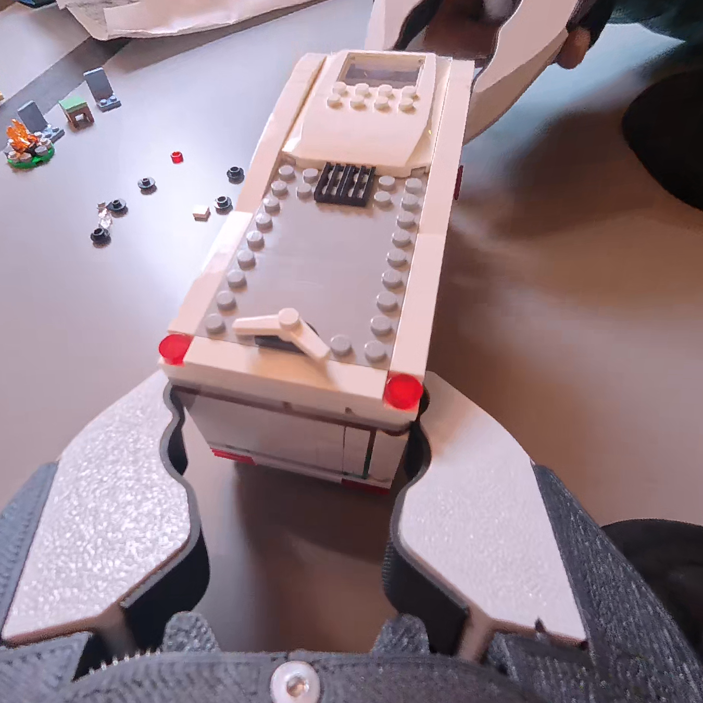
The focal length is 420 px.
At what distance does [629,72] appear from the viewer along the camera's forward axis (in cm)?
35.3

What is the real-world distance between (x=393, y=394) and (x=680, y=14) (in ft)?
1.154

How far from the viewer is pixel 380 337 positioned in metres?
0.104

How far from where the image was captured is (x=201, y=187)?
10.63 inches

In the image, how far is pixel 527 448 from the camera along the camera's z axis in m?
0.171

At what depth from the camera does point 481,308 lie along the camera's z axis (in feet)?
0.706

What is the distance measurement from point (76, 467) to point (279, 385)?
0.153 feet

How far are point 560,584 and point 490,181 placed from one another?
9.91 inches

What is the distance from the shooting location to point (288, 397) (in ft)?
0.325

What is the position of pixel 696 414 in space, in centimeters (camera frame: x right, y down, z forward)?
(13.4, 2.7, 18.3)

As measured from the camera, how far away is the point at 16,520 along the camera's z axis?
0.065 metres

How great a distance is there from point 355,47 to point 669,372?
0.347 meters

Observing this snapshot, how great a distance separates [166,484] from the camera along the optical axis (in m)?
0.076

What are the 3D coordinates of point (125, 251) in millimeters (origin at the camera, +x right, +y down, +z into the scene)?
(-131, -56, 233)

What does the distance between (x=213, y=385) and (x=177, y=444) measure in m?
0.017

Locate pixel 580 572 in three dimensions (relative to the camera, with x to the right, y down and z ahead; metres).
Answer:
(0.036, 0.036, 0.069)

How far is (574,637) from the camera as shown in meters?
0.059
